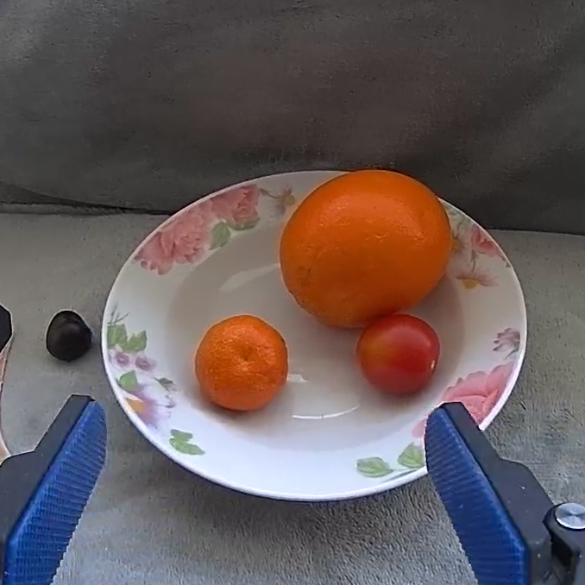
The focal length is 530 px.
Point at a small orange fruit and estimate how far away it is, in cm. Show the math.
Pixel: (241, 356)
Edge pixels: (241, 315), (241, 410)
Apparent size = 410 - 315 = 95 px
Physical size ≈ 3.7 cm
Distance from the camera = focal length × physical size / apparent size = 530 × 3.7 / 95 = 20.6 cm
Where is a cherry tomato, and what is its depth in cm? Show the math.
Pixel: (399, 349)
Edge pixels: (356, 354), (439, 354)
Apparent size = 439 - 356 = 83 px
Physical size ≈ 3.3 cm
Distance from the camera = focal length × physical size / apparent size = 530 × 3.3 / 83 = 21.1 cm
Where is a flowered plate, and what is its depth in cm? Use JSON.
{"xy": [332, 438], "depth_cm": 19.0}
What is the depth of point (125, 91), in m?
0.262
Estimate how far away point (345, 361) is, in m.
0.223
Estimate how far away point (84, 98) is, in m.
0.266
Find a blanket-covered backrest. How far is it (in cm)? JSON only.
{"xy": [581, 56], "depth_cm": 19.8}
